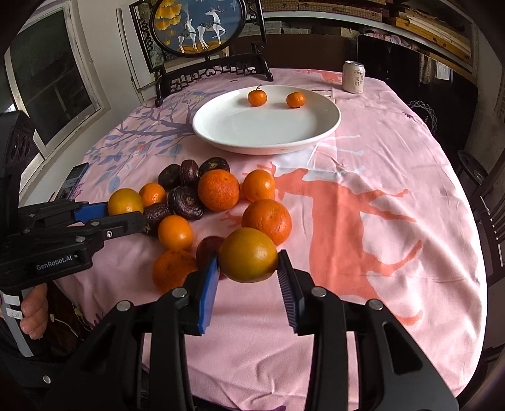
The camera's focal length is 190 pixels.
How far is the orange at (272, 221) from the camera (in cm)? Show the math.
Physical size ≈ 4.3 cm
Opposite edges: (247, 207), (290, 231)
Size in the image = sqrt((290 - 247)^2 + (231 - 207)^2) = 49 px
Distance = focal length * physical size / size in the image = 190 * 4.3 / 49 = 16.7 cm
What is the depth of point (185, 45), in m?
0.434
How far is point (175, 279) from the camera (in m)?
0.140
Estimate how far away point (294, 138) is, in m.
0.278
